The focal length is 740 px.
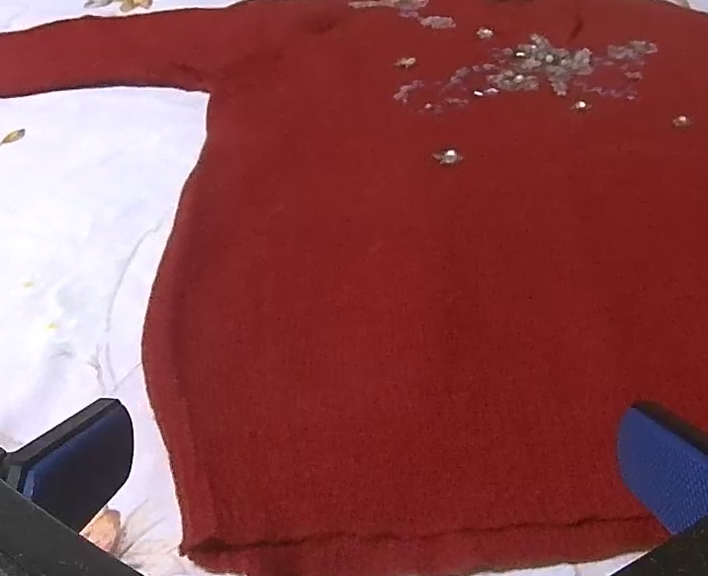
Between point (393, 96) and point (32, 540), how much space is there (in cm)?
42.6

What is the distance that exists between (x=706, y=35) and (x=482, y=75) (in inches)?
9.08

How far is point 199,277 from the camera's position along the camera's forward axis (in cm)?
32.7

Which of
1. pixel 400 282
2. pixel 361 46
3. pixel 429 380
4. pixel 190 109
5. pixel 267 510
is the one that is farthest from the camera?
pixel 361 46

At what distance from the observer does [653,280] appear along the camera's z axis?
1.066ft

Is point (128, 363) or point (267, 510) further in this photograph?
point (128, 363)

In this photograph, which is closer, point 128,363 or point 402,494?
point 402,494

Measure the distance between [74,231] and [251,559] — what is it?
20.9 centimetres

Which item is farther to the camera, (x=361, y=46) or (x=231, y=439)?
(x=361, y=46)

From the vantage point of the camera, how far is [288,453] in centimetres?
25.6

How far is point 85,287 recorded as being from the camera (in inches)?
12.99

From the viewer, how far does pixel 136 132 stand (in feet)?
1.448

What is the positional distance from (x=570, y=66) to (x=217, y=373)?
0.371 metres

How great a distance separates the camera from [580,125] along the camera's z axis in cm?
44.3

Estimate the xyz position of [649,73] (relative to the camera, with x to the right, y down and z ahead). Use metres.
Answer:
(0.222, -0.159, 0.511)

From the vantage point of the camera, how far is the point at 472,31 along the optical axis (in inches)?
22.33

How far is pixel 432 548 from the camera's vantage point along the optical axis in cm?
22.8

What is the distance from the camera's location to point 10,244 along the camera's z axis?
0.352 metres

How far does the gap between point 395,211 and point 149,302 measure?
0.418 ft

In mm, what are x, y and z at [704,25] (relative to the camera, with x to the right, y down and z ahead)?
(309, -227, 573)

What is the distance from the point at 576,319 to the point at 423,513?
11.7 centimetres

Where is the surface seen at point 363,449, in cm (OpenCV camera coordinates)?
(0.3, 5.7, 25.7)

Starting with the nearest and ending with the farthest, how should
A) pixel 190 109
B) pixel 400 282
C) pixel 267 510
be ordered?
1. pixel 267 510
2. pixel 400 282
3. pixel 190 109
